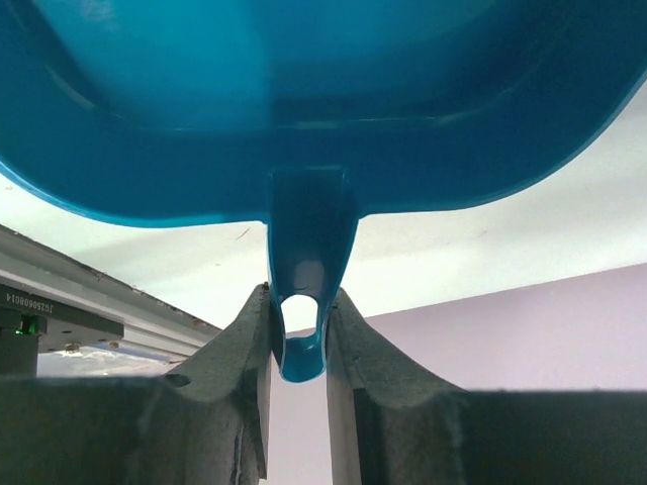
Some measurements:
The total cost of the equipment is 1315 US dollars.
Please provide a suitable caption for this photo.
A robotic gripper grasps the handle of a glossy blue object.

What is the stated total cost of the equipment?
The stated total cost is 1315 US dollars.

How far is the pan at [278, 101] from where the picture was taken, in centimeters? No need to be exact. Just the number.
10

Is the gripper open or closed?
The gripper is closed around part of an object.

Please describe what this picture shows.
The picture shows two dark gripper fingers holding a glossy blue object by its narrow handle, which has a hole in it, above a white surface, with a pale pinkish area and part of a metallic device also visible.

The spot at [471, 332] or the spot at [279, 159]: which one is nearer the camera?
spot at [279, 159]

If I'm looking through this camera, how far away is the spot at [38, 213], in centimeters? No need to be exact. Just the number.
16

